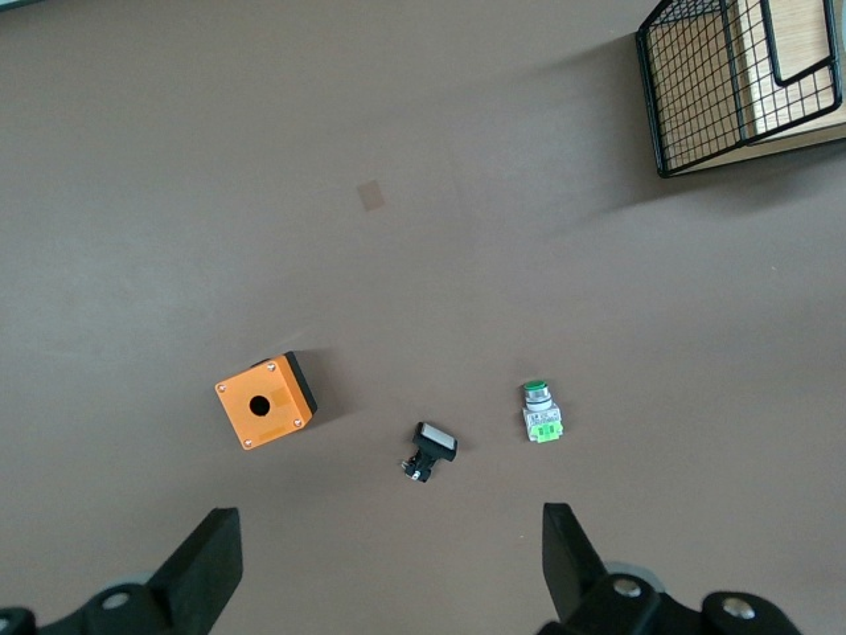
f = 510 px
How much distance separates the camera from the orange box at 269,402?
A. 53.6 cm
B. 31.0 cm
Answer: A. 53.6 cm
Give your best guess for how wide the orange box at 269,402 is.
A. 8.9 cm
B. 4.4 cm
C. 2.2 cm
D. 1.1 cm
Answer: A. 8.9 cm
